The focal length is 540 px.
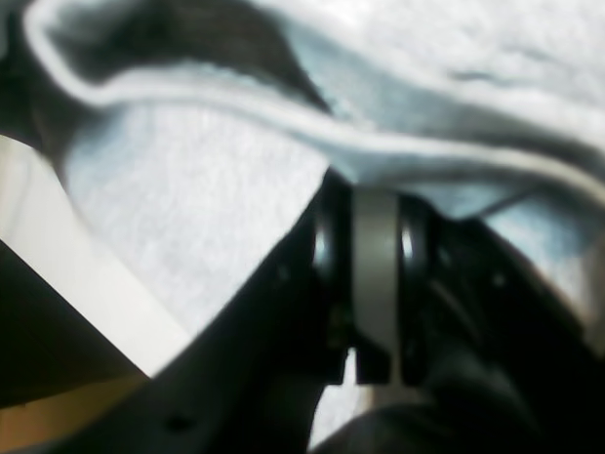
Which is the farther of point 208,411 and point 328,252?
point 328,252

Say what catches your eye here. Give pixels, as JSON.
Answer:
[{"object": "T-shirt", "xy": [541, 60]}]

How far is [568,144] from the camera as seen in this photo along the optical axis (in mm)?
84

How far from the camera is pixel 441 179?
0.10 m

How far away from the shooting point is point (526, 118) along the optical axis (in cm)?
8.8

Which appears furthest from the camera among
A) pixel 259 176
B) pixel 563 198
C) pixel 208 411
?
pixel 259 176

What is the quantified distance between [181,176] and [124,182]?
3.1 cm

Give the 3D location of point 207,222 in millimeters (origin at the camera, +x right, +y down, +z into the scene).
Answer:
(-26, -1, 159)

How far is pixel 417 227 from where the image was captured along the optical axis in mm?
92

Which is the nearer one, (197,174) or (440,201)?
(440,201)

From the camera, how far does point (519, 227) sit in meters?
0.09

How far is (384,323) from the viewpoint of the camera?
0.09 metres

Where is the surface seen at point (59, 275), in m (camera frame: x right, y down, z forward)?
(-0.113, 0.023, 0.274)

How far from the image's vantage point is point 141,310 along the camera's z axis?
0.21 m

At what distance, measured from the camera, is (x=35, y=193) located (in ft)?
0.94

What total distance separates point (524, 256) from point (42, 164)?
0.24 meters

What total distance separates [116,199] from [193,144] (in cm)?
4.6

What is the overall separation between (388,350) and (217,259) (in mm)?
75
